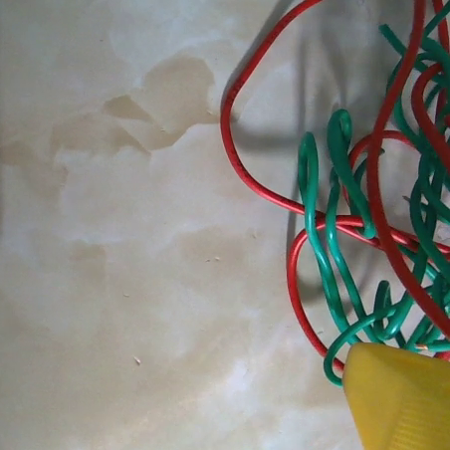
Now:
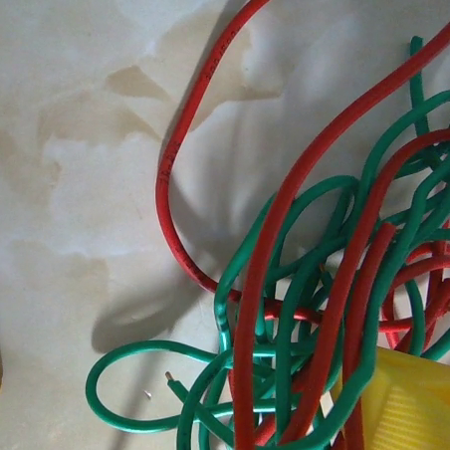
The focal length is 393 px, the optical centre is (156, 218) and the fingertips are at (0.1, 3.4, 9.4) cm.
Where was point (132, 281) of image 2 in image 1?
[125, 264]
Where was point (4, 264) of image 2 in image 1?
[20, 248]
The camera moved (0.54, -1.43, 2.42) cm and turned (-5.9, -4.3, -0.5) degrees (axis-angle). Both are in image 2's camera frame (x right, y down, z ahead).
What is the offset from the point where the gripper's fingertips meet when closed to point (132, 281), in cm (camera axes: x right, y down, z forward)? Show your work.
In image 1: (125, 264)
Lens distortion: small
Corrected for the turn = (125, 264) rotated by (5.9, 4.3, 0.5) degrees = (154, 223)
Disparity in y = 223 - 281 = -58 px
Pixels from centre = 223 - 218 = 5 px
Depth = (focal length * move down - pixels from centre * move ahead) / disparity = (393 * (-1.43) - 5 * 2.42) / (-58) = (-561.99 - 12.1) / (-58) = -574.09 / (-58) = 9.9 cm
Right of the camera = (x - centre x) * depth / focal length = (132 - 156) * 9.9 / 393 = -0.6 cm
Down from the camera = (y - centre y) * depth / focal length = (281 - 218) * 9.9 / 393 = 1.6 cm
From the fingertips = (right, down, depth) - fingertips = (-0.6, 1.6, 9.9) - (0.1, 3.4, 9.4) = (-0.7, -1.8, 0.5) cm
Would the fingertips close on that exact spot? maybe
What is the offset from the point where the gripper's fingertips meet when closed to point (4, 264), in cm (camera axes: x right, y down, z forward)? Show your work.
In image 1: (20, 248)
Lens distortion: small
Corrected for the turn = (20, 248) rotated by (5.9, 4.3, 0.5) degrees = (52, 206)
Disparity in y = 206 - 264 = -58 px
Pixels from centre = 206 - 218 = -12 px
Depth = (focal length * move down - pixels from centre * move ahead) / disparity = (393 * (-1.43) - (-12) * 2.42) / (-58) = (-561.99 - (-29.04)) / (-58) = -532.95 / (-58) = 9.2 cm
Right of the camera = (x - centre x) * depth / focal length = (4 - 156) * 9.2 / 393 = -3.6 cm
Down from the camera = (y - centre y) * depth / focal length = (264 - 218) * 9.2 / 393 = 1.1 cm
From the fingertips = (right, down, depth) - fingertips = (-3.6, 1.1, 9.2) - (0.1, 3.4, 9.4) = (-3.7, -2.3, -0.2) cm
Would the fingertips close on that exact spot? no
